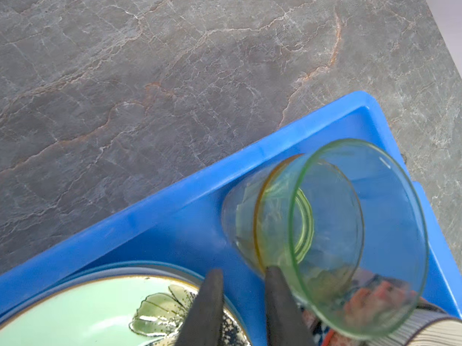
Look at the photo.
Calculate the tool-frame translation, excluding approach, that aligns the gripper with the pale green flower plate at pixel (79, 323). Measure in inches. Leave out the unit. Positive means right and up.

[-3.7, -2.7]

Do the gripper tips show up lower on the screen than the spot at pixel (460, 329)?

no

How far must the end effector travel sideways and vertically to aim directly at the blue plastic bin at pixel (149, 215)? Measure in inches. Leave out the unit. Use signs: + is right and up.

[-1.6, 0.2]

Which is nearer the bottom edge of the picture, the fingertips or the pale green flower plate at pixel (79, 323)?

the pale green flower plate at pixel (79, 323)

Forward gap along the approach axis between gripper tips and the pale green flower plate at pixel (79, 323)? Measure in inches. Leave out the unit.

1.1

